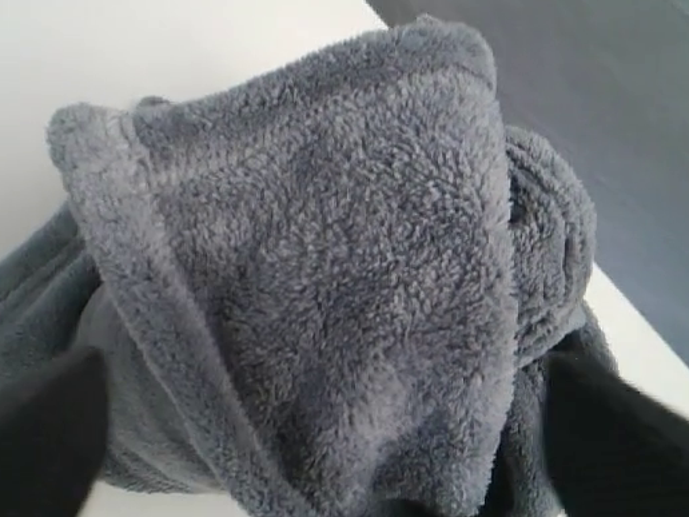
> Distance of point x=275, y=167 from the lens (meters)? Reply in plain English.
Approximately 0.180 metres.
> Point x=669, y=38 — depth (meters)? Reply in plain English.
It's about 0.716 metres away.
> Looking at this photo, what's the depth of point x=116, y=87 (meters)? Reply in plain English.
About 0.352 metres.
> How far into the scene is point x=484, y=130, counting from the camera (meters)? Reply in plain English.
I'd estimate 0.170 metres.
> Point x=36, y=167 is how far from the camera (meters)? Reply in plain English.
Looks like 0.324 metres.
